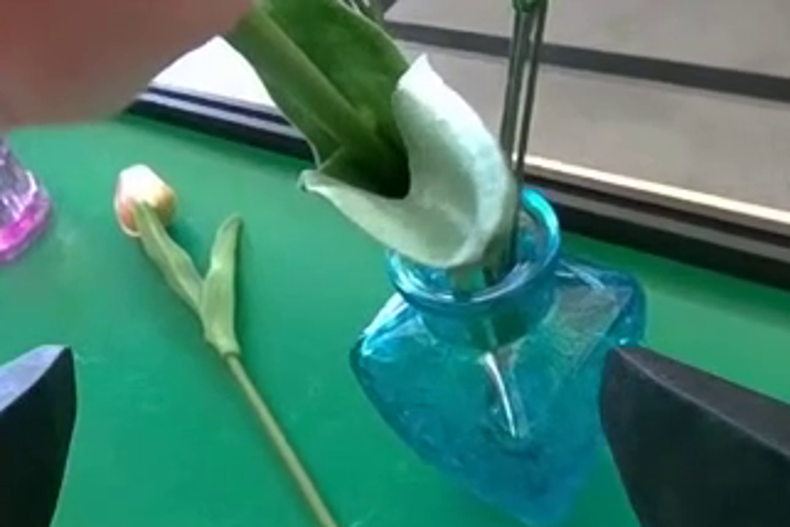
the blue vase left or right of hand: right
the blue vase approach-axis distance ahead of gripper: 9.9 centimeters
